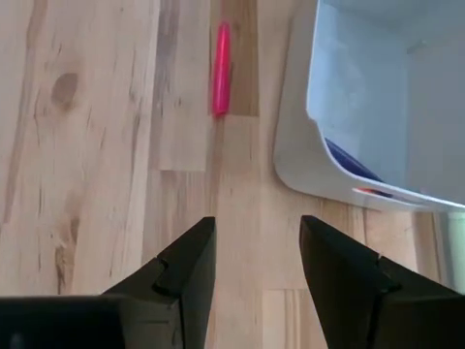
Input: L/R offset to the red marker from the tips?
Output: Looks like 1.9cm left.
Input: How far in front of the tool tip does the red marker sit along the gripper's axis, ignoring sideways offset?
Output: 19.1cm.
